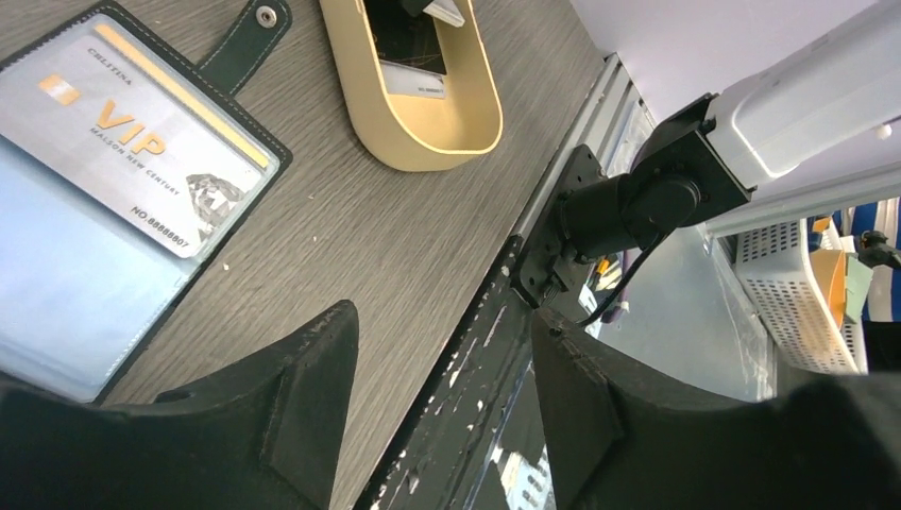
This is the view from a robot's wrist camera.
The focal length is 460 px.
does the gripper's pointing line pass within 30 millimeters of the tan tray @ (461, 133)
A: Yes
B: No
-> B
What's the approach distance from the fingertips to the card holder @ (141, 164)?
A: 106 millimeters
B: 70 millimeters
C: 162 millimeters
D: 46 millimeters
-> B
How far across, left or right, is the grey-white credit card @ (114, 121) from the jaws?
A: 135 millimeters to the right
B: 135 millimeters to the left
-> B
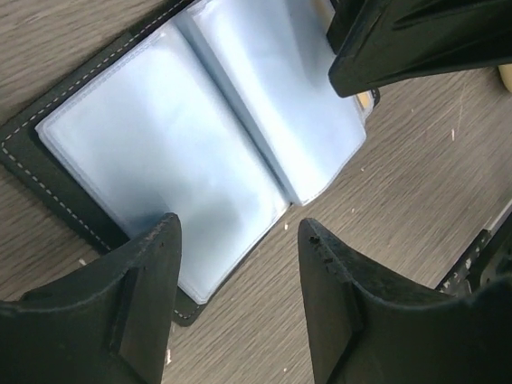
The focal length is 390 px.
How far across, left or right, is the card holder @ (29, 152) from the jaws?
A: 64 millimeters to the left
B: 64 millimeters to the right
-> A
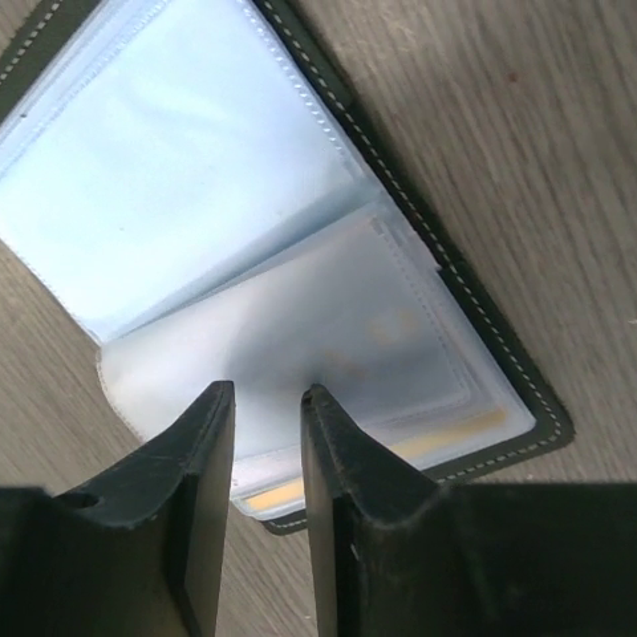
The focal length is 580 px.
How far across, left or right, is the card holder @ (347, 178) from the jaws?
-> 18 millimeters to the right
